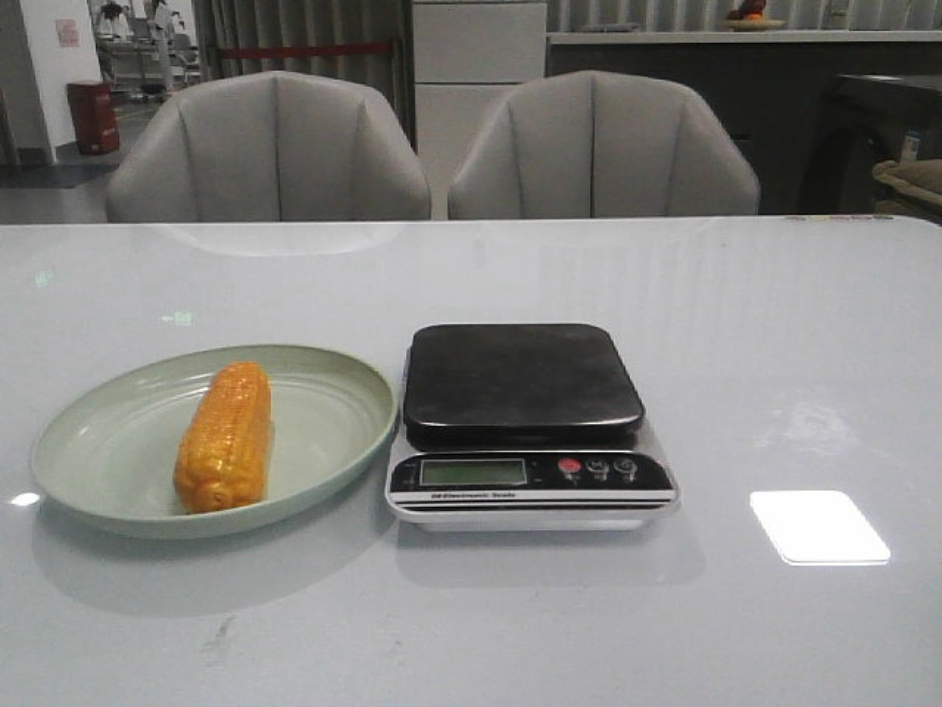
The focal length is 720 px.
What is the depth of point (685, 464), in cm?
43.0
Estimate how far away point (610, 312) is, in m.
0.653
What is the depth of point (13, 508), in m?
0.395
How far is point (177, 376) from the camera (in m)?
0.489
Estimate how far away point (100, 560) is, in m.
0.353
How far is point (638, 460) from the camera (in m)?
0.389
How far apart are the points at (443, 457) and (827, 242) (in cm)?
67.0
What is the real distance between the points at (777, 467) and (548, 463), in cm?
14.3
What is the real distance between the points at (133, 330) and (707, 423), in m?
0.478
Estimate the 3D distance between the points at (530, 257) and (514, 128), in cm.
46.2
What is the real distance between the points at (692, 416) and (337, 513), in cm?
24.2
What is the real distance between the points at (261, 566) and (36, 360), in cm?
33.9
